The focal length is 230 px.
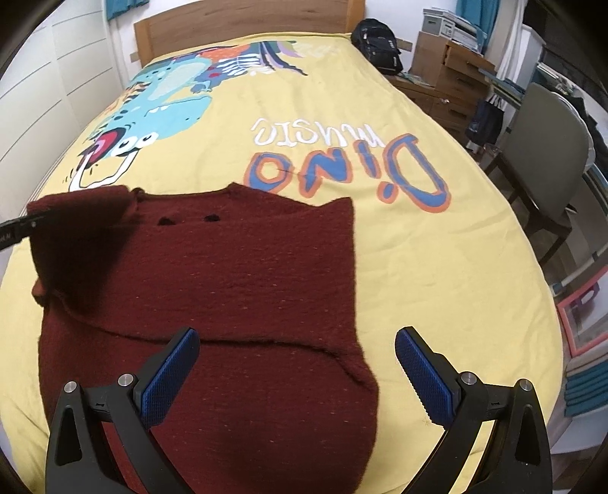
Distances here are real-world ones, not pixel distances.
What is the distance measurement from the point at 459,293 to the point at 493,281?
8.2 centimetres

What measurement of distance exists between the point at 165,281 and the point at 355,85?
845 mm

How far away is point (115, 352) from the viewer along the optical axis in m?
0.203

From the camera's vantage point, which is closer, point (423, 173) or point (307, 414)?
point (307, 414)

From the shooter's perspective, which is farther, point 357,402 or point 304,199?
point 304,199

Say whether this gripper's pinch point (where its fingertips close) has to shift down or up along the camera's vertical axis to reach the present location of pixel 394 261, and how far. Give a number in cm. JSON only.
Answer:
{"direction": "up", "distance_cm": 3.7}

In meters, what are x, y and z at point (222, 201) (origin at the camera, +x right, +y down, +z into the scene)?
(-0.109, -0.083, 0.312)

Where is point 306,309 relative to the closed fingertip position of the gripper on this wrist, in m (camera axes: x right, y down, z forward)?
(0.005, 0.012, 0.106)

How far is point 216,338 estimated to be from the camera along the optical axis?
0.217 meters

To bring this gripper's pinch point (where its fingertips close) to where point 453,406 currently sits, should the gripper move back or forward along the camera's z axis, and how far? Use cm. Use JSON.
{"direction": "back", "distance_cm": 7.5}

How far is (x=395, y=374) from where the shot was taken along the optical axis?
0.696ft

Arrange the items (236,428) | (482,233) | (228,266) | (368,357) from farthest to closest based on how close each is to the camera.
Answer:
(482,233) → (228,266) → (368,357) → (236,428)

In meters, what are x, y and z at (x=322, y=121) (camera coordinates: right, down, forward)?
(0.051, -0.315, 0.463)

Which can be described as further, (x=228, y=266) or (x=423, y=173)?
(x=423, y=173)

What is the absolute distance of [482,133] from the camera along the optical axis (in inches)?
40.47

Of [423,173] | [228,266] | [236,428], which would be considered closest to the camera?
[236,428]

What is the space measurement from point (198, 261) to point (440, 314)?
295 mm

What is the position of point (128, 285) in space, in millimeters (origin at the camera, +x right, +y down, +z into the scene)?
(-219, 31, 242)

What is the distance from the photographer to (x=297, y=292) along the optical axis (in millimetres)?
244

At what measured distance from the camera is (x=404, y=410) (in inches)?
7.52

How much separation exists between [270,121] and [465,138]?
5.768 feet

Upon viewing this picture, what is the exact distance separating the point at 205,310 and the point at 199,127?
0.447 meters

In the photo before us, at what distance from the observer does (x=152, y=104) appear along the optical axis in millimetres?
594

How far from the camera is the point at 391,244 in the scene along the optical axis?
29.0cm

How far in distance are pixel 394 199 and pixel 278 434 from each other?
0.333m

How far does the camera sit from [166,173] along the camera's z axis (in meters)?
0.361

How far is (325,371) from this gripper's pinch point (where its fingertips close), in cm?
10.9
